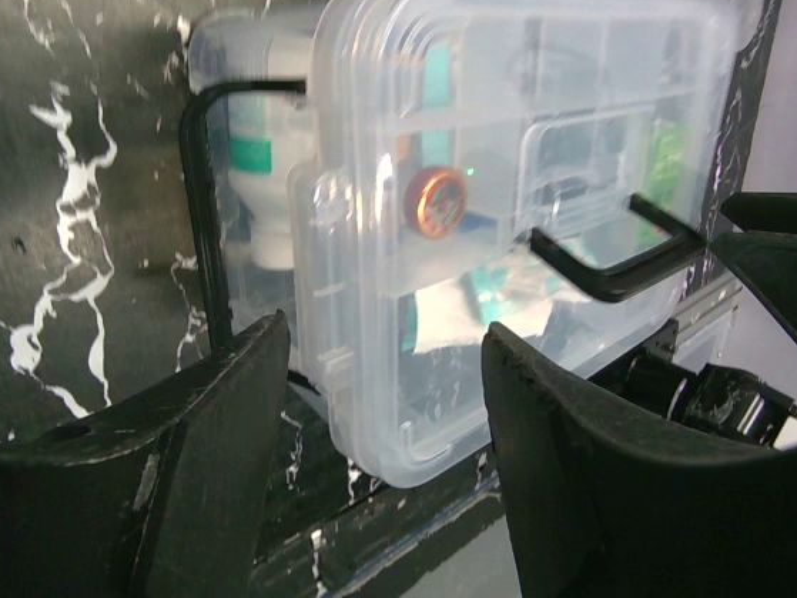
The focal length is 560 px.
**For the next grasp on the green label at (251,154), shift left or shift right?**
Left.

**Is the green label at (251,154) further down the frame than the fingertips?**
No.

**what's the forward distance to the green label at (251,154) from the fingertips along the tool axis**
9.7 cm.

